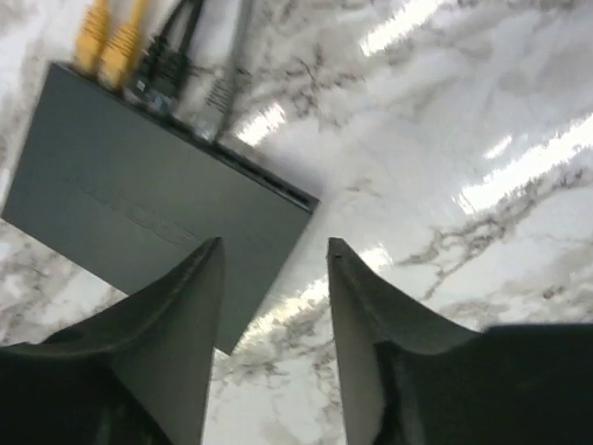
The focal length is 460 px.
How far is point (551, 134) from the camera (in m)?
0.221
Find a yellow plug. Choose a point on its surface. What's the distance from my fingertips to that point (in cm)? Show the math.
Where the fingertips would meet: pixel (273, 250), depth ≈ 14.9 cm
Yellow plug: pixel (117, 57), depth ≈ 23.5 cm
Forward = object depth − fingertip depth = 23.5 − 14.9 = 8.6 cm
Right of the fingertips ≈ -8.4 cm
Down from the fingertips ≈ -8.7 cm
Distance = √(forward² + right² + down²) = √(8.6² + (-8.4)² + (-8.7)²) = 14.8 cm
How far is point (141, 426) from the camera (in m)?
0.067
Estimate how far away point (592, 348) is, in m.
0.033
